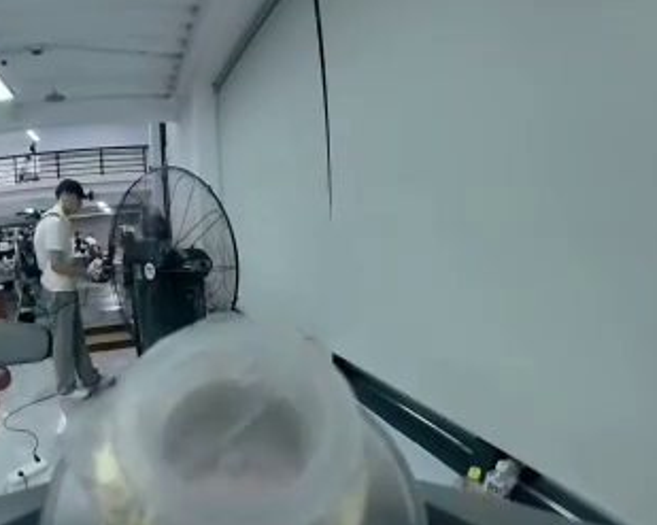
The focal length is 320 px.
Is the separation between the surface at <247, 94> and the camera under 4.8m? Yes
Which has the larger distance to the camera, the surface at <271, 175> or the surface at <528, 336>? The surface at <271, 175>
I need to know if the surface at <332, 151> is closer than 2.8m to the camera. Yes
